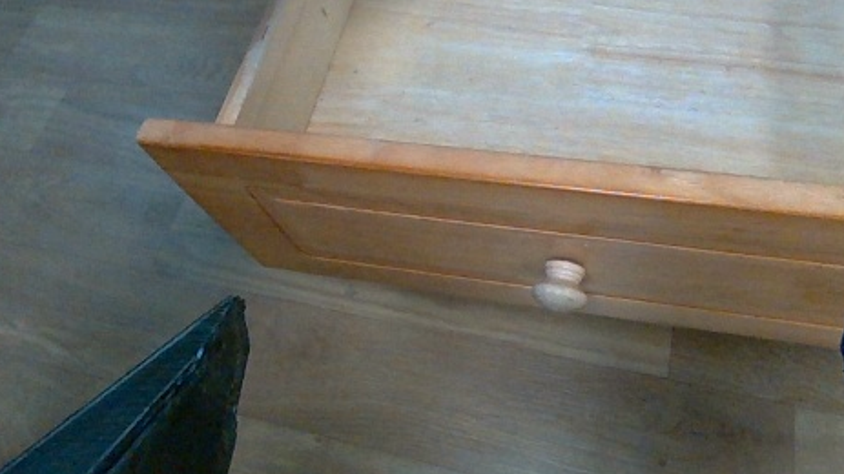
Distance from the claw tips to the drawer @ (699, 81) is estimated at 332 mm.
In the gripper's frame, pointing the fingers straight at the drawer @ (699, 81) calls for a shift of 118 mm right and 98 mm down.
